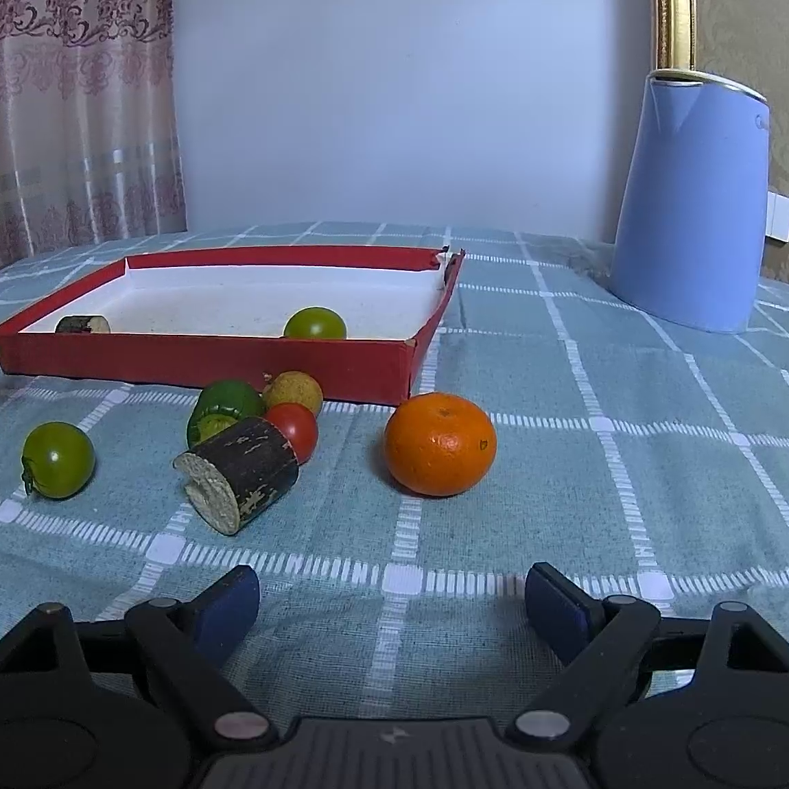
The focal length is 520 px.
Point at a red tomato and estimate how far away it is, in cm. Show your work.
Pixel: (293, 428)
Opposite edges: (279, 404), (314, 448)
Size in the image = sqrt((314 - 279)^2 + (448 - 404)^2) = 56 px
True size ≈ 2.4 cm
Distance from the camera = focal length * true size / size in the image = 520 * 2.4 / 56 = 22.3 cm
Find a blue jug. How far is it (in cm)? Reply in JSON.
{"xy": [693, 205], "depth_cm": 32.9}
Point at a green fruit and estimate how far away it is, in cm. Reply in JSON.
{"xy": [225, 404], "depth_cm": 20.3}
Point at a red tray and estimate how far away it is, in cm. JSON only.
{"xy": [205, 355], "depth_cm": 25.0}
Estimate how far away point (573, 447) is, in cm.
22.6
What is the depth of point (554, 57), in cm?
76.3
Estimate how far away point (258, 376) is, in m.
0.251
